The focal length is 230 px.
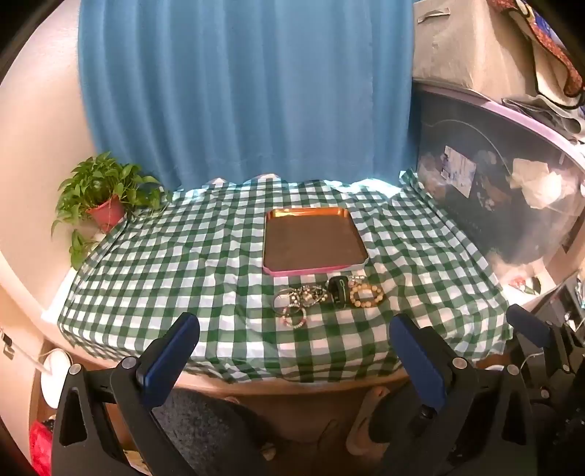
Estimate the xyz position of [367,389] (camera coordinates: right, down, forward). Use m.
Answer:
(0.291, 0.553, 0.713)

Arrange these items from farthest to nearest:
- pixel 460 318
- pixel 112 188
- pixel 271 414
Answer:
pixel 271 414, pixel 112 188, pixel 460 318

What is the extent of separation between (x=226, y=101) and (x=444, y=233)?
2.662 feet

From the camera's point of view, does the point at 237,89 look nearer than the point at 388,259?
No

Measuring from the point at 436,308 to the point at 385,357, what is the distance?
0.514ft

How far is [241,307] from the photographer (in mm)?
439

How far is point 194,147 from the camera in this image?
70.9 centimetres

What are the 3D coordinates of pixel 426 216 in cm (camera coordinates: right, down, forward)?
(44.5, -10.2, 65.1)

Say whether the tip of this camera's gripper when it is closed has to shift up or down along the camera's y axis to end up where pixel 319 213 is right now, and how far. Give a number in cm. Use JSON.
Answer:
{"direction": "up", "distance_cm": 13.8}

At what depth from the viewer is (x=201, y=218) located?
0.690m

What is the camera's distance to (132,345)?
1.175 ft

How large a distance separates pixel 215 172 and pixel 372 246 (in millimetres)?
647

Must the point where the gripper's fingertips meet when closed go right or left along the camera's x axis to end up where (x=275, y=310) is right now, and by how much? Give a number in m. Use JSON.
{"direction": "left", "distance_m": 0.034}

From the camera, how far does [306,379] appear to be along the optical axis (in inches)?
16.58

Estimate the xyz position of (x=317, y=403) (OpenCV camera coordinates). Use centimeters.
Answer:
(9.3, 58.2, 69.2)

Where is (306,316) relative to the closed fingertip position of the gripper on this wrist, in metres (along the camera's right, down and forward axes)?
(0.028, 0.099, 0.293)

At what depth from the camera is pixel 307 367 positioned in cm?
36.6

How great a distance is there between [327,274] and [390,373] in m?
0.275

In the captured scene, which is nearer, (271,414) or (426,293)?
(426,293)

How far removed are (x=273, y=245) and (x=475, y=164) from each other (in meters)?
0.602

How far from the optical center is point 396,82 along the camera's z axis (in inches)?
20.79

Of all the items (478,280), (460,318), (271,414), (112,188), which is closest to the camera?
(460,318)

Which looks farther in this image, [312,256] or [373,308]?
[312,256]

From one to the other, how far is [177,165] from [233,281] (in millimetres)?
534

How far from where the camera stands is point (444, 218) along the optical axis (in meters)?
0.600

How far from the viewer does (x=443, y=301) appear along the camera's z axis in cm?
42.0

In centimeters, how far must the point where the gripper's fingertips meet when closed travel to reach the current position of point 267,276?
37.5
